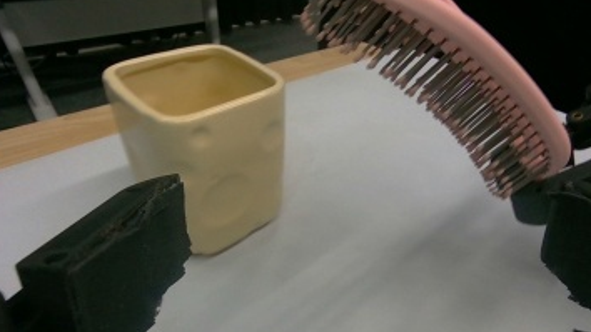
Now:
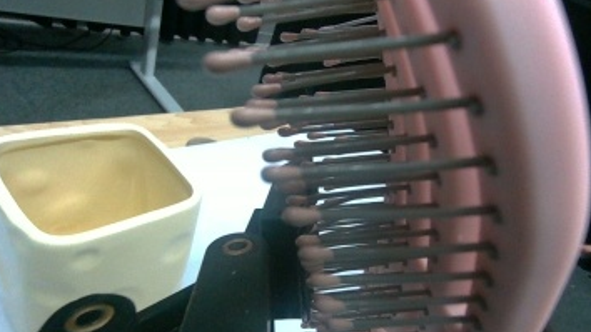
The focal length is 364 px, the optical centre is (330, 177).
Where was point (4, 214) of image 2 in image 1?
[133, 108]
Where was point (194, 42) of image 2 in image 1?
[251, 27]
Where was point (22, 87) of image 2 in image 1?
hidden
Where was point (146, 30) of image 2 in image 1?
[206, 24]
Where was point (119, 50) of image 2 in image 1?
hidden
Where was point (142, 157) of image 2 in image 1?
[227, 73]
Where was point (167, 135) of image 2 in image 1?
hidden
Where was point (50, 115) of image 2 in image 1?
hidden
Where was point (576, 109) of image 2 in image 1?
out of view
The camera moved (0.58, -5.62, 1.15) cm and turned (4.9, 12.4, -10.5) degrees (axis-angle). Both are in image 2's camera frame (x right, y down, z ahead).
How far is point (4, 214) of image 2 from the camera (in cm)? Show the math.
Match in image 1: (133, 108)
Lens distortion: small
Corrected for the turn = (133, 108) rotated by (-4.9, -12.4, 10.5) degrees = (38, 85)
Parallax in y = 85 − 214 = -129 px
Pixels from centre = 85 − 177 = -92 px
Depth = (focal length × move down − pixels from centre × move ahead) ÷ parallax = (364 × (-5.62) − (-92) × 1.15) ÷ (-129) = (-2045.68 − (-105.8)) ÷ (-129) = -1939.88 ÷ (-129) = 15.0 cm
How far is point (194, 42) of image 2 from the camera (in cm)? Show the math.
Match in image 1: (251, 27)
Lens distortion: small
Corrected for the turn = (251, 27) rotated by (-4.9, -12.4, 10.5) degrees = (196, 34)
Parallax in y = 34 − 42 = -8 px, too small to triangulate
Estimated depth ≈ 221.9 cm
